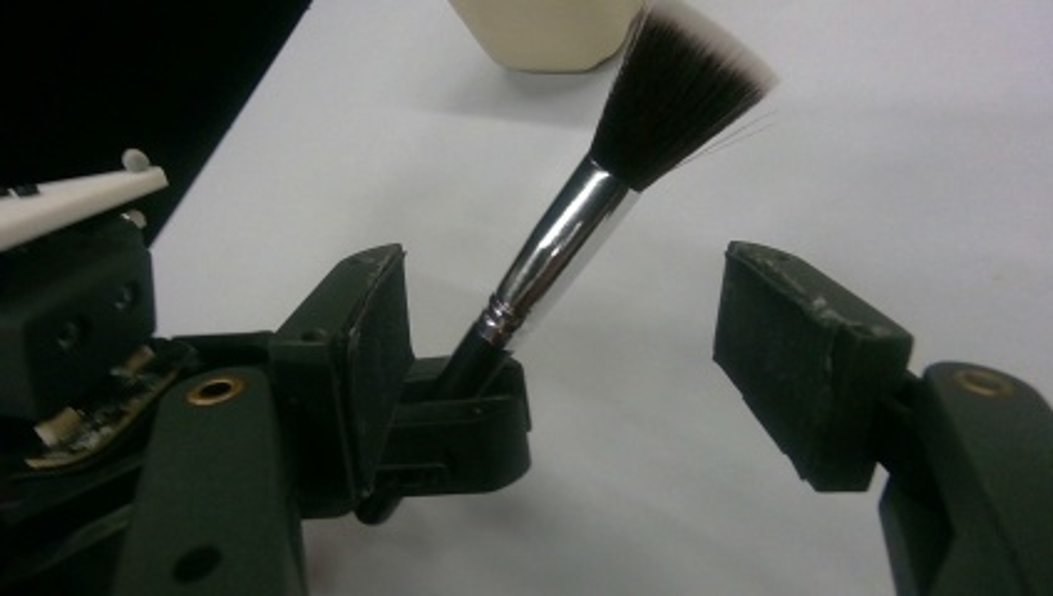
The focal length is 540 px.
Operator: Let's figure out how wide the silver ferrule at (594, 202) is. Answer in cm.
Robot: ~1.2 cm
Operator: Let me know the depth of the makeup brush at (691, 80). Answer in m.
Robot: ~0.095 m
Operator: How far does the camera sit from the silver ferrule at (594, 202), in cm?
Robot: ~11.1 cm
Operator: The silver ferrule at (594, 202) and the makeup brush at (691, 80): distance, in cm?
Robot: ~2.9 cm
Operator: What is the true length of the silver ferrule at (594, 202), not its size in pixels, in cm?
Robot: ~4.5 cm
